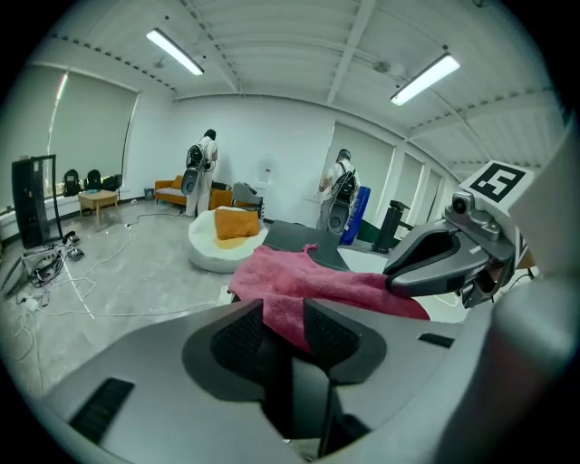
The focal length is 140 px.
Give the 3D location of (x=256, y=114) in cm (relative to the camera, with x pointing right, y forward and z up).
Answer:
(-72.9, 249.1, 262.9)

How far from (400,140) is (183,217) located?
5.251m

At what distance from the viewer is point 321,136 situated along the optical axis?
8.577 feet

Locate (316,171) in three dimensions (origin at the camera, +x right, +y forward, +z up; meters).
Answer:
(0.627, 2.870, 1.324)

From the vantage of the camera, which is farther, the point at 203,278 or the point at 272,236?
the point at 203,278

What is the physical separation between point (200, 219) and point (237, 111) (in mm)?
2861

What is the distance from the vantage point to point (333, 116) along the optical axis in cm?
244.2

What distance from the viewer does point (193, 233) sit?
1249mm

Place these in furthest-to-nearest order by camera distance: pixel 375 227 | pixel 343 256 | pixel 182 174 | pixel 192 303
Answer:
pixel 182 174, pixel 375 227, pixel 192 303, pixel 343 256

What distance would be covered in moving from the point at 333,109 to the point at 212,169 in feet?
9.416

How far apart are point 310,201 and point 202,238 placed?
1.902 metres

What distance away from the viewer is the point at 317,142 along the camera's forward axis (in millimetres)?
2665

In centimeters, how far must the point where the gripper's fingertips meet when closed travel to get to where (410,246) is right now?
13.2

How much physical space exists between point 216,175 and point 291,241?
343.5 centimetres

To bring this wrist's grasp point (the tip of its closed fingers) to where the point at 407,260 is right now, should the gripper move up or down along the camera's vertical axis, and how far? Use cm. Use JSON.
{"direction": "up", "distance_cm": 2.2}

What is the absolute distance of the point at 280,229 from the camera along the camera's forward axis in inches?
16.00

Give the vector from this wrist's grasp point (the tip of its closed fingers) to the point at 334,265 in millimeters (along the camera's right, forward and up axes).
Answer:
(95, 181, -22)

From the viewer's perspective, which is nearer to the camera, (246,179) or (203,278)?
(203,278)

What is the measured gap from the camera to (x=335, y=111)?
2.402 metres

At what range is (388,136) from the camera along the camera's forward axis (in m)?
2.490

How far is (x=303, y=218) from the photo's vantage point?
8.648 feet

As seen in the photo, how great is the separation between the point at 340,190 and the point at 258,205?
1.355 m

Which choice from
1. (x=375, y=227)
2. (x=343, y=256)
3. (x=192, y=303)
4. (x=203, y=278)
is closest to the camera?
(x=343, y=256)

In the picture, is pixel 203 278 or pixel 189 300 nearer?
pixel 189 300

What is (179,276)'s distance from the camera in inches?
41.87

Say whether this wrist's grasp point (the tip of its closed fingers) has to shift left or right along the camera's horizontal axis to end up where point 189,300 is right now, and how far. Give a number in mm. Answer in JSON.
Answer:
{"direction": "left", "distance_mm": 796}

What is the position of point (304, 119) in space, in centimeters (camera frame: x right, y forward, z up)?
(34.1, 249.9, 245.8)
